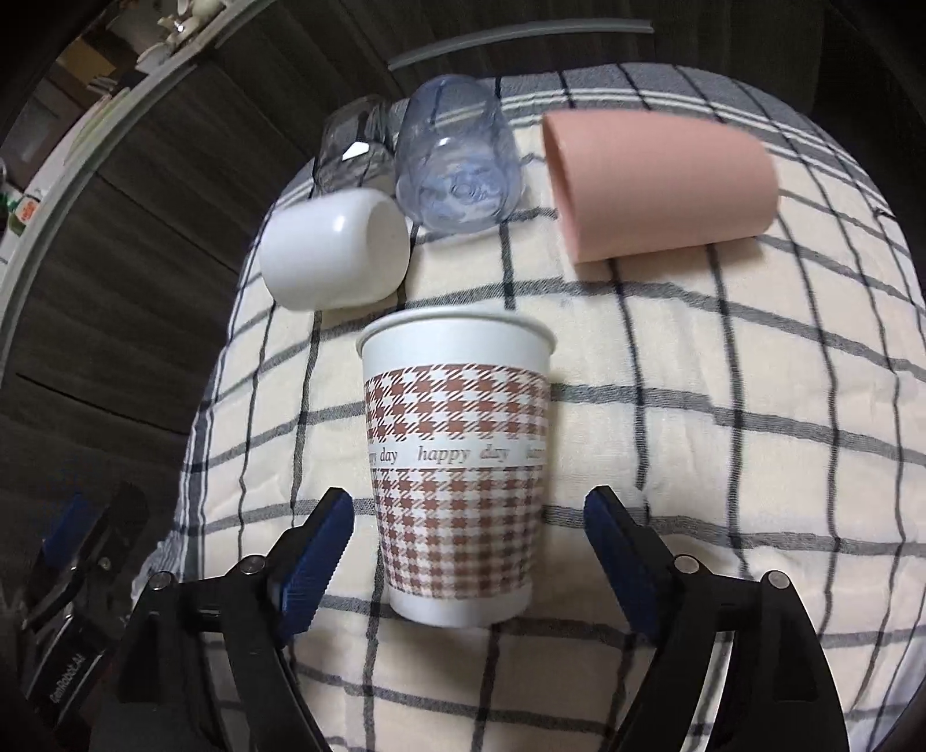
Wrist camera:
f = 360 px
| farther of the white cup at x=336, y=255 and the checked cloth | The white cup. |
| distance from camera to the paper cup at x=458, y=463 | 0.099 m. |
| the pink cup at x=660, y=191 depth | 0.105 m. |
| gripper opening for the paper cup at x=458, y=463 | 0.057 m. |
